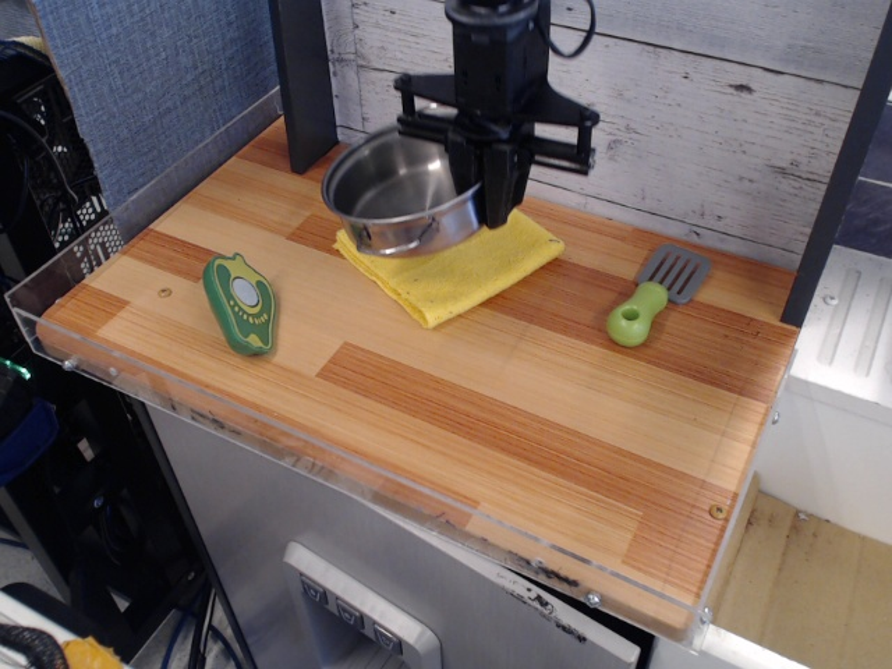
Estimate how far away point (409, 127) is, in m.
0.42
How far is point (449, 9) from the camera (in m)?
0.36
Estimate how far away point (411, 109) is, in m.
0.42
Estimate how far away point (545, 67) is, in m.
0.41
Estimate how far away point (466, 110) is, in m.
0.39
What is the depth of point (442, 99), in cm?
39.5
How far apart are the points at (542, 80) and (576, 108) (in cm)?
3.0
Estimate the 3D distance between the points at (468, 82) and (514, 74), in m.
0.02
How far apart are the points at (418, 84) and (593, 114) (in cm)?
8.6
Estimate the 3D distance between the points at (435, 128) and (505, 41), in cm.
6.8
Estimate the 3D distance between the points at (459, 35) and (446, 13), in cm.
1.2
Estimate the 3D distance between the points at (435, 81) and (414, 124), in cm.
2.4
